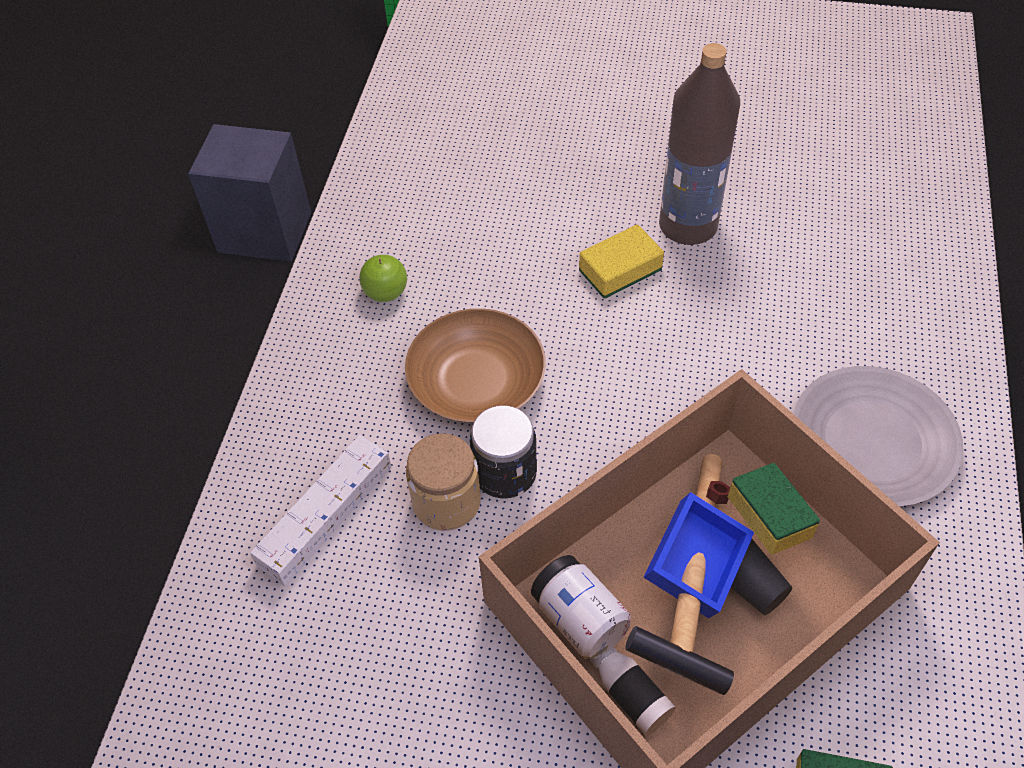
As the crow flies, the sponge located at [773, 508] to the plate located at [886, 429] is 29 cm.
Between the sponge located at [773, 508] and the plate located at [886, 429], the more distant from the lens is the plate.
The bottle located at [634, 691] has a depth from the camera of 115 cm.
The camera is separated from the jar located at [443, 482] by 125 cm.
